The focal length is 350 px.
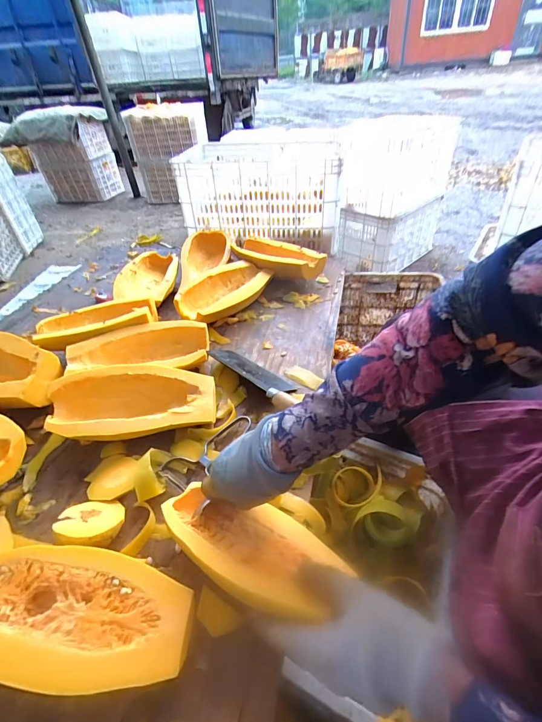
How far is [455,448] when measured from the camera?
444 mm

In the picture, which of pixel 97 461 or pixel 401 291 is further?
pixel 401 291

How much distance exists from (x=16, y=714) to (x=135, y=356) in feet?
1.561

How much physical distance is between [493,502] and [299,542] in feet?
0.721

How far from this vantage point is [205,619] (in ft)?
1.173

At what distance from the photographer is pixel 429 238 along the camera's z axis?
178.3 centimetres

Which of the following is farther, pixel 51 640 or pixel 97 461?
pixel 97 461

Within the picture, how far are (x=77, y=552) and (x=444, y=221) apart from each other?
7.776 ft

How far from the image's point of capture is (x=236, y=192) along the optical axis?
110.2 cm

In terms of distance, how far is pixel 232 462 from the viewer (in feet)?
1.213

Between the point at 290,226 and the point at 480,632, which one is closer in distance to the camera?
the point at 480,632

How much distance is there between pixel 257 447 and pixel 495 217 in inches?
99.37

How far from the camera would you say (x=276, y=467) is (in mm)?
336

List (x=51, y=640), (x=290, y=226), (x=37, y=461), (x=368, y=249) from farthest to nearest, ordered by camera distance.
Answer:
1. (x=368, y=249)
2. (x=290, y=226)
3. (x=37, y=461)
4. (x=51, y=640)

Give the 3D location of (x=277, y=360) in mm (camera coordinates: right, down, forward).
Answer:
(12, -2, 670)

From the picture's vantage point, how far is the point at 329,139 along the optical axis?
126.8cm

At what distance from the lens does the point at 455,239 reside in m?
1.945

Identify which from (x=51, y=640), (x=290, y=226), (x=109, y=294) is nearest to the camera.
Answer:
(x=51, y=640)

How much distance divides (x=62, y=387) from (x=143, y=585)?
1.076ft

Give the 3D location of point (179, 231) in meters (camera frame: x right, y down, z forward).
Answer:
(-0.594, -0.843, 2.263)

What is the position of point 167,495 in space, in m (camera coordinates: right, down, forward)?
(-0.140, 0.182, 0.469)

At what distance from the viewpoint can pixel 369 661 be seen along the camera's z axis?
266 millimetres

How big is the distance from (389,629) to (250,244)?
2.928 ft
